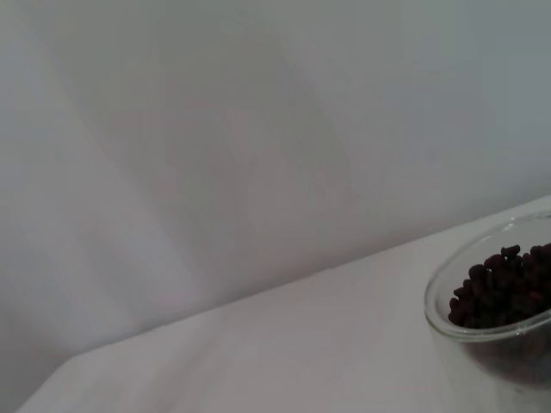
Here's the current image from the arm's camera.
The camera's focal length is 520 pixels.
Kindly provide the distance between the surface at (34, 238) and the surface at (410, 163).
They're about 53.7 cm apart.
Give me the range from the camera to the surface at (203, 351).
Approximately 57.7 cm.
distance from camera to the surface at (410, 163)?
Approximately 49.9 cm.
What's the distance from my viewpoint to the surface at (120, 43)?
Close to 54.0 cm.
